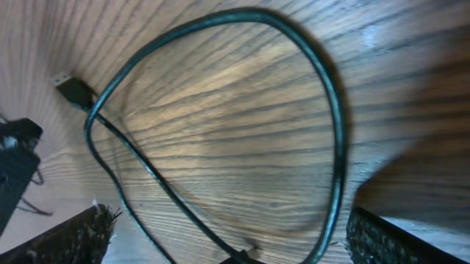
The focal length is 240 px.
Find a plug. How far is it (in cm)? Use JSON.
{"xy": [74, 89], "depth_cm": 17.7}
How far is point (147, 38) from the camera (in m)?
0.13
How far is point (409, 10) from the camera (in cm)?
6.5
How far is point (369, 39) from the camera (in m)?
0.07
